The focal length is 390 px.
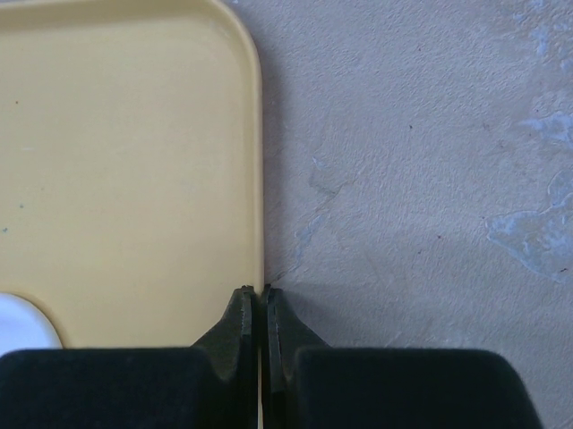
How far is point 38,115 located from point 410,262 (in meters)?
0.16

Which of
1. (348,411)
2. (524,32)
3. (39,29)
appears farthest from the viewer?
(39,29)

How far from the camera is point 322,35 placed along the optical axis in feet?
0.47

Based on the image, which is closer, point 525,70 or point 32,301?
point 525,70

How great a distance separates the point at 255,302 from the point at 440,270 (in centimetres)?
6.9

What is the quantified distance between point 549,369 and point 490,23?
0.12 meters

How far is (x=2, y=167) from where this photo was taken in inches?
6.45

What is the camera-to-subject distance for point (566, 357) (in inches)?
5.53

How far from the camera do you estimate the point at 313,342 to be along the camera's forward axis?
86 millimetres

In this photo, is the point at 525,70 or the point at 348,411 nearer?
the point at 348,411

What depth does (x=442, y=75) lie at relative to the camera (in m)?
0.14

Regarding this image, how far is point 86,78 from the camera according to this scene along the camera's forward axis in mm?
154

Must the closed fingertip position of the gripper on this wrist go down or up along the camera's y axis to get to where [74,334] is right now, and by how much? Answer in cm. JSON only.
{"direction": "down", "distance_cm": 2.6}

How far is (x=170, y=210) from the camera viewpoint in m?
0.15

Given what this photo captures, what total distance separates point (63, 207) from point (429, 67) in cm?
15.5

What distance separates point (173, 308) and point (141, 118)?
0.258ft

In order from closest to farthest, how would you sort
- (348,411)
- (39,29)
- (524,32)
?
(348,411) → (524,32) → (39,29)

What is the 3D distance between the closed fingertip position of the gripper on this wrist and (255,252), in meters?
0.01

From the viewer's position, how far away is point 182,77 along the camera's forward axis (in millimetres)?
148

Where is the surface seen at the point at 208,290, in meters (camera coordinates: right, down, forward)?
(-0.032, 0.031, 0.156)

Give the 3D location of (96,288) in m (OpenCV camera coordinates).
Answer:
(-0.082, 0.032, 0.163)

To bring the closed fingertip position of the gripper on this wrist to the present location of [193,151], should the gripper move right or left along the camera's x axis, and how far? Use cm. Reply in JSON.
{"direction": "left", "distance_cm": 2.7}

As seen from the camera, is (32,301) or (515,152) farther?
(32,301)

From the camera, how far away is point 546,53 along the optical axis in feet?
0.43

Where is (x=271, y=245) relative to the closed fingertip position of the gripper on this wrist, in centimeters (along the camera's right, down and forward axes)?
(0.4, -1.6, 0.4)

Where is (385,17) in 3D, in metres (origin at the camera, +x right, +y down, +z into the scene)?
(0.034, -0.069, 0.138)
